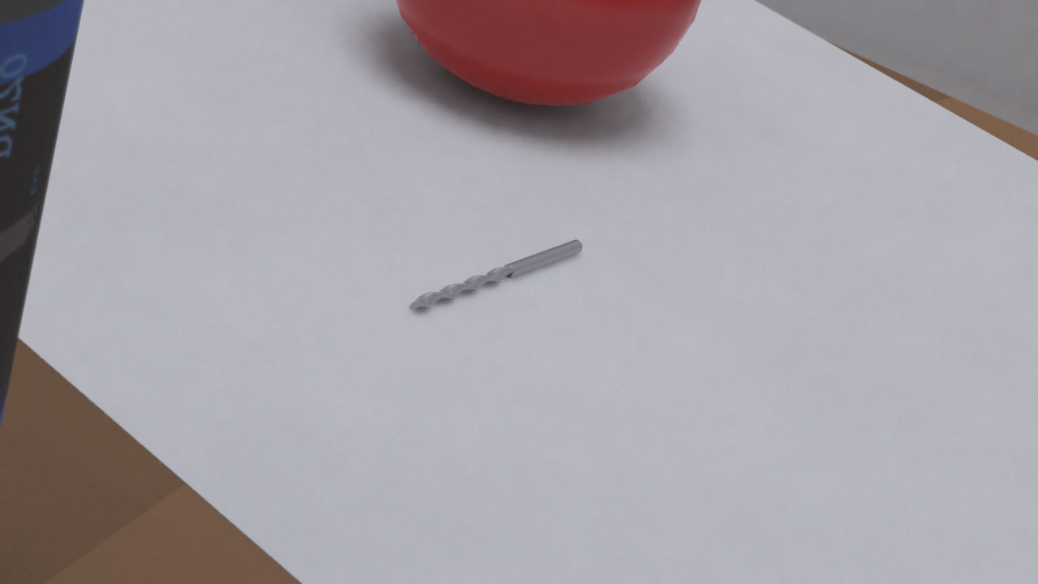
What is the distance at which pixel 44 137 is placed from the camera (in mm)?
246

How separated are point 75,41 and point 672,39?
0.947 ft

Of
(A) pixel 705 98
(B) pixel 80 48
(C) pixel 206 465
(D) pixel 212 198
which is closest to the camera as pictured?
(C) pixel 206 465

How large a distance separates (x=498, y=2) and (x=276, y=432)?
0.155 m

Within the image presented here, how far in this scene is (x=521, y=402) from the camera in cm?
41.3

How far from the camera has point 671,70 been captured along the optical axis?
1.936ft

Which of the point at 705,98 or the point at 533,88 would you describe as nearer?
the point at 533,88

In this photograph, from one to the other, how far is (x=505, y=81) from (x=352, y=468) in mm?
163

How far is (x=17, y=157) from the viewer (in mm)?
241

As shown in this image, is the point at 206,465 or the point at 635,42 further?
the point at 635,42

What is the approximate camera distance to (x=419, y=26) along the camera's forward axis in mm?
520

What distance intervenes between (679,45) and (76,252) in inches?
9.55

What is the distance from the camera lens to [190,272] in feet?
1.382

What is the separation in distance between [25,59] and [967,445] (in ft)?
0.881

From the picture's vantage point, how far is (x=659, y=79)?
58.2 centimetres

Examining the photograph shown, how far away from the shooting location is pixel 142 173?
45.1 cm

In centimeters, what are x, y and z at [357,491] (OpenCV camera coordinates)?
(-2.8, 3.5, 37.2)

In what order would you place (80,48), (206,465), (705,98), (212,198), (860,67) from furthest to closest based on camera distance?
1. (860,67)
2. (705,98)
3. (80,48)
4. (212,198)
5. (206,465)

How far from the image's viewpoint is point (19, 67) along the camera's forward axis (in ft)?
0.764

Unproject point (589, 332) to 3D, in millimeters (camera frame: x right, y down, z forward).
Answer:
(15, 9, 445)

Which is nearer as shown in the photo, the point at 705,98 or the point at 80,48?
the point at 80,48

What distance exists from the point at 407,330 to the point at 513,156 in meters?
0.098

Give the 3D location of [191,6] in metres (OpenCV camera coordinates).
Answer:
(-0.082, -0.072, 0.536)
